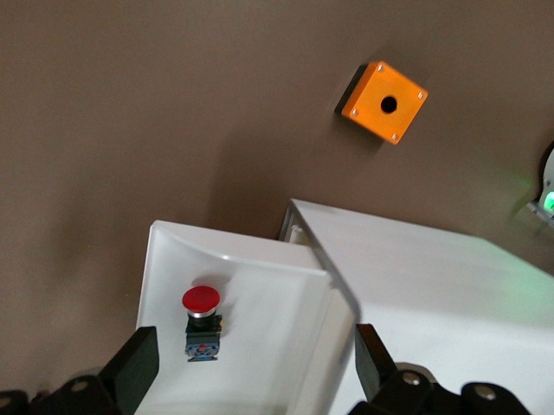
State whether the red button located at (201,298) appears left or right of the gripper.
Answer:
Left.
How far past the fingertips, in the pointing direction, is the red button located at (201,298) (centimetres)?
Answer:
Around 17.3 cm.
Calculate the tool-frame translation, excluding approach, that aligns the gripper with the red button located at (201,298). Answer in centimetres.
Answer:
Left: 6.7 cm; down: 5.2 cm.
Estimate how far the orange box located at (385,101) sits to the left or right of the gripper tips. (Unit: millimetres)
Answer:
Right: 149 mm.
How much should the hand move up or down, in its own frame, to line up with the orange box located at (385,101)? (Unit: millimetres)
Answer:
Up: 165 mm.
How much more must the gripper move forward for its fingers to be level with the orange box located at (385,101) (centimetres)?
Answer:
Around 27.9 cm.
